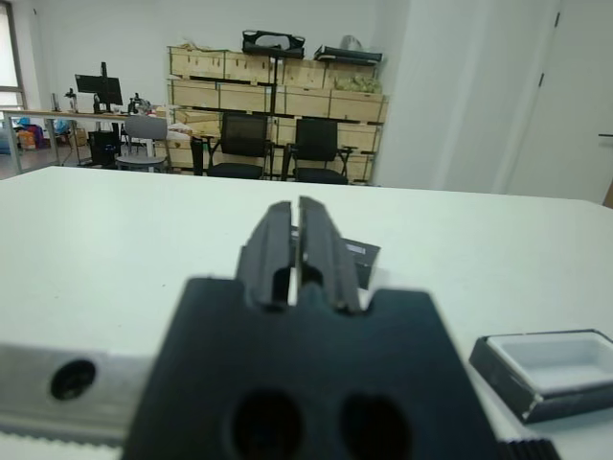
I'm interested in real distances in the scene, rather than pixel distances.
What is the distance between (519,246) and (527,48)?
2938 mm

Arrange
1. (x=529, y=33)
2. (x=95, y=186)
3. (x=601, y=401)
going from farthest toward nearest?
(x=529, y=33) → (x=95, y=186) → (x=601, y=401)

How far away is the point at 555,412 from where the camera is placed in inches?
5.75

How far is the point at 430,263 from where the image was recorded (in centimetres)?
31.3

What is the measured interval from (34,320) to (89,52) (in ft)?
12.780

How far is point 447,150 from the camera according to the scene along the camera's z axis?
262.7 cm

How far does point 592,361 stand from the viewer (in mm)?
175

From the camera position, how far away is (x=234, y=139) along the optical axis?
2290 millimetres

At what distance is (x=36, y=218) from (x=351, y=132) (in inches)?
107.14

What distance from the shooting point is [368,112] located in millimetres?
2704

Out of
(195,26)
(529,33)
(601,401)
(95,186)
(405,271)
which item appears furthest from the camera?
(195,26)

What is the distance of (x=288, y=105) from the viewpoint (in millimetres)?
2651

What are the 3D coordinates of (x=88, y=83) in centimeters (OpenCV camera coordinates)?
(-175.0, -127.1, 239.2)

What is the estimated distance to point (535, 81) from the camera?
7.662 ft

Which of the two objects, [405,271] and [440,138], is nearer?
[405,271]

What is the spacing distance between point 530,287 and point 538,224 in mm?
272

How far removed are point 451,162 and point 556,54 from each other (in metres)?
1.097

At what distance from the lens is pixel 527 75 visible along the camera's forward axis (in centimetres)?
232.9

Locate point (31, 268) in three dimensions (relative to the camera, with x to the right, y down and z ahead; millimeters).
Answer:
(-233, 33, 248)

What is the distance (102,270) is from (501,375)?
12.25 inches

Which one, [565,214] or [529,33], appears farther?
[529,33]

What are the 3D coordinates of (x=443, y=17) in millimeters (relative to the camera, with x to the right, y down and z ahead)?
(1250, -1768, 2292)
